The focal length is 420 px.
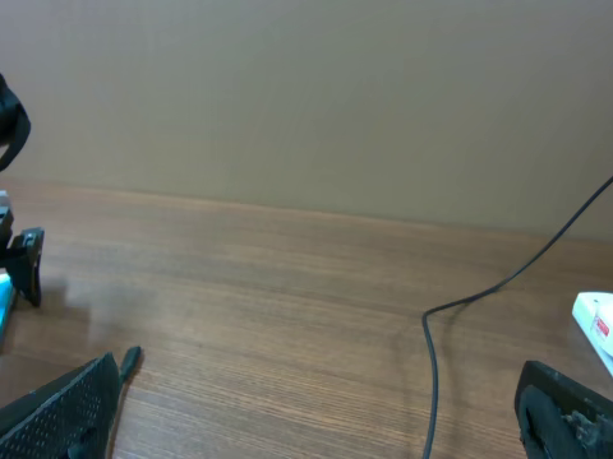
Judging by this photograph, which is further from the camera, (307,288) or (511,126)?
(511,126)

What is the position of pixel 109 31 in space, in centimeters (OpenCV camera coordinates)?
(-29.9, -30.2, 63.1)

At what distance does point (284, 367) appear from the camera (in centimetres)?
35.1

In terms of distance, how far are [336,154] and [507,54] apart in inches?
10.03

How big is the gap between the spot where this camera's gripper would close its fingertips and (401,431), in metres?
0.234

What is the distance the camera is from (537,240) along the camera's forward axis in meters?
0.553

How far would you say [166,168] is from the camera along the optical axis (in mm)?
711

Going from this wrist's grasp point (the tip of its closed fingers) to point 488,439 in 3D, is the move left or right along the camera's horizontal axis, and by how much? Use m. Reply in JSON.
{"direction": "right", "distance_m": 0.125}

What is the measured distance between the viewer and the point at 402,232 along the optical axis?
58.5cm

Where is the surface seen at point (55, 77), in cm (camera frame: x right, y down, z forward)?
(-41.8, -25.5, 69.5)

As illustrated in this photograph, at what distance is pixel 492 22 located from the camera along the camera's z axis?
1.581 ft

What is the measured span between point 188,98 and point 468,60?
1.335 feet

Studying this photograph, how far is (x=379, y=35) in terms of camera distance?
524mm

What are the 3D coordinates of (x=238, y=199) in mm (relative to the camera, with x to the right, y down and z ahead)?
(-113, -50, 696)

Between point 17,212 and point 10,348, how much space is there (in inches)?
14.71

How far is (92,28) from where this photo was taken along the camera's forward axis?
63.7 cm

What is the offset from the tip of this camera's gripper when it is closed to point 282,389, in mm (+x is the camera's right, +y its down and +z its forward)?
(-21, 93, 234)

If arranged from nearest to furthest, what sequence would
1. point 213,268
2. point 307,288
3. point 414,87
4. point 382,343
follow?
point 382,343, point 307,288, point 213,268, point 414,87

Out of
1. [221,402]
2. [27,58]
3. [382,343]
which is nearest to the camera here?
[221,402]

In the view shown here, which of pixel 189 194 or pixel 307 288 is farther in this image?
pixel 189 194

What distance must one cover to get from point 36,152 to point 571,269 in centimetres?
89.5

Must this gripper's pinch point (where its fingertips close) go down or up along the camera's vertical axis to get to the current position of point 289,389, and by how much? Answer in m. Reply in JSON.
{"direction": "down", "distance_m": 0.093}

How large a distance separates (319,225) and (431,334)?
26.7 cm

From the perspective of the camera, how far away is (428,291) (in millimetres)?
451

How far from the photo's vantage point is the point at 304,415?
307mm

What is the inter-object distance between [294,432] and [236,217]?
0.395 m

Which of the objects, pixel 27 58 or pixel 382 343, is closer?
pixel 382 343
